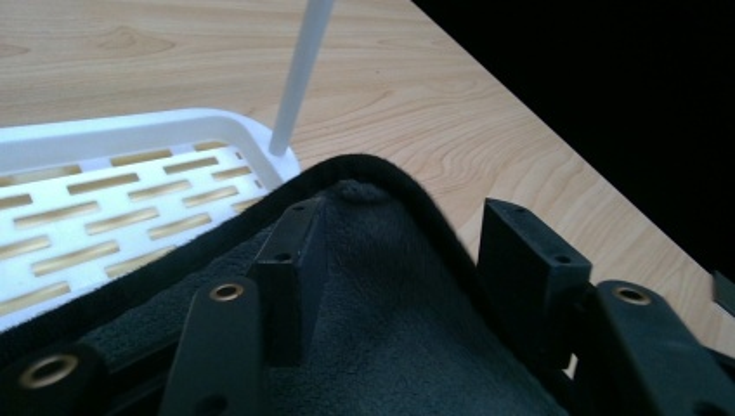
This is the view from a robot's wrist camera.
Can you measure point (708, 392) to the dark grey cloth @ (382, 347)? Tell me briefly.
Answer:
0.102 m or so.
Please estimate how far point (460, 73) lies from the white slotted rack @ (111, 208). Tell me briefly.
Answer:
approx 0.314 m
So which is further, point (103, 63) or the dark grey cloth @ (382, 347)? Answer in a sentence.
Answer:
Point (103, 63) is the more distant one.
